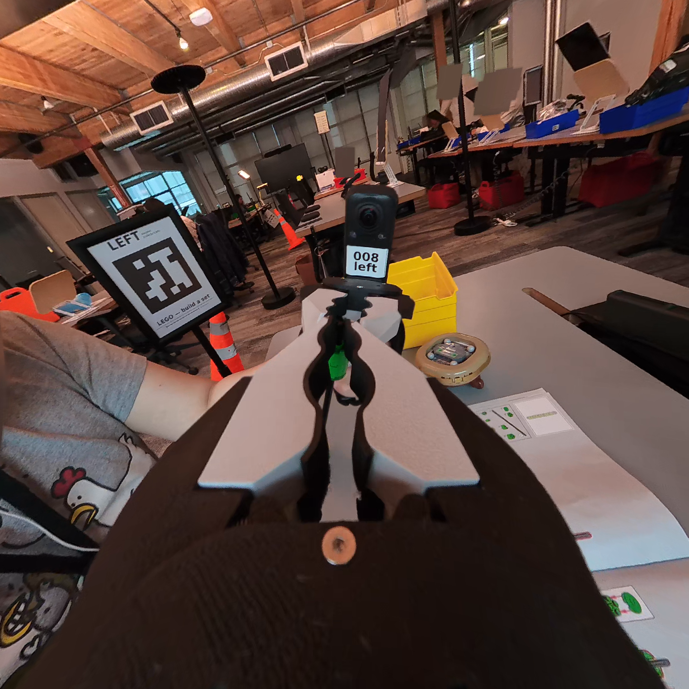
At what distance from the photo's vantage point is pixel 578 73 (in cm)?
177.1

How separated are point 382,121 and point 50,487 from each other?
7.322 feet

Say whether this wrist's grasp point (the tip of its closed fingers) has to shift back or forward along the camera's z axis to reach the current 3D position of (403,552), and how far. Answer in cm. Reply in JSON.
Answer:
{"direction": "back", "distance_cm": 10.4}

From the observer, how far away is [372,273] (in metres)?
0.28

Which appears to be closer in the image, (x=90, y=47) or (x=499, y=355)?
(x=499, y=355)

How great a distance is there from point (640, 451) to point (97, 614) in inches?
16.45

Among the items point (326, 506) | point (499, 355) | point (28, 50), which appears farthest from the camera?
point (28, 50)

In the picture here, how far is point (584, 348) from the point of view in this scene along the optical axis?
1.367ft

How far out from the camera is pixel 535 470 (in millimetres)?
300

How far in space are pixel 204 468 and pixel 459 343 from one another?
0.42m

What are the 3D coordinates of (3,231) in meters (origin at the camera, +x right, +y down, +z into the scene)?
(-5.556, -1.837, 4.704)

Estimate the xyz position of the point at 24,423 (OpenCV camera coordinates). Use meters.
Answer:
(-0.340, 0.084, 0.307)

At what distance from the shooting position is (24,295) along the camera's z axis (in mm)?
2048

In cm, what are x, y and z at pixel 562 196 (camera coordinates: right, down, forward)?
(192.6, -131.0, 255.8)

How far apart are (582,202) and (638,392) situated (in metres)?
3.43

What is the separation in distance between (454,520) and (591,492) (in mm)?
302

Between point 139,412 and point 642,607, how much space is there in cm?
53.8

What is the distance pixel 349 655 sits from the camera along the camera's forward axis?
0.128 ft

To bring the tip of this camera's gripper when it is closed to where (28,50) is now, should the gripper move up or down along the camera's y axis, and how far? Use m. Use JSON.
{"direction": "up", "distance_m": 3.836}

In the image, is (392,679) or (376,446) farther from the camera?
(376,446)

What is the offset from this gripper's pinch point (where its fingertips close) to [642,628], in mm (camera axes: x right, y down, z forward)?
(204, 206, 43)

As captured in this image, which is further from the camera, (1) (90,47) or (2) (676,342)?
(1) (90,47)

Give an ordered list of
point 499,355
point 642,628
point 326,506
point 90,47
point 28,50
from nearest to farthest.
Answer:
point 642,628 < point 326,506 < point 499,355 < point 28,50 < point 90,47

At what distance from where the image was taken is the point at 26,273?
4.85 meters

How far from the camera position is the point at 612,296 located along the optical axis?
1.329 feet

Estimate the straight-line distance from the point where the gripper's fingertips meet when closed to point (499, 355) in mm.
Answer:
396

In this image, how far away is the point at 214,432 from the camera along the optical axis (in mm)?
76
